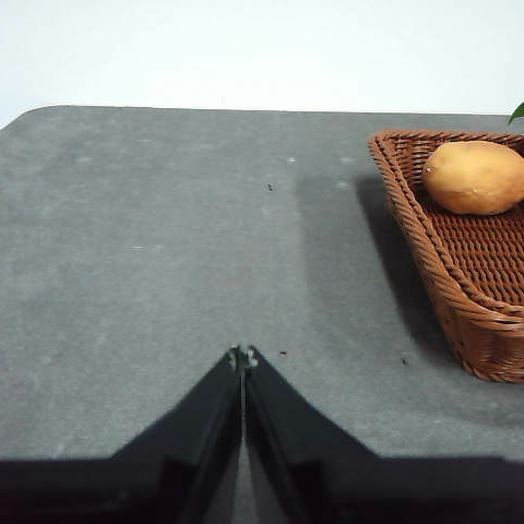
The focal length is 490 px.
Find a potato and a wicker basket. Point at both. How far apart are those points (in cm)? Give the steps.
Potato: at (478, 177), depth ≈ 39.5 cm
Wicker basket: at (504, 289), depth ≈ 34.0 cm
Gap across the image ≈ 8.7 cm
Depth gap = 39.5 - 34.0 = 5.5 cm
Total distance = √(gap across the image² + depth gap²) = √(8.7² + 5.5²) = 10.3 cm
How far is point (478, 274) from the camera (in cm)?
35.4
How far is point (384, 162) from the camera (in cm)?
40.6
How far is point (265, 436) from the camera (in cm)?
8.9
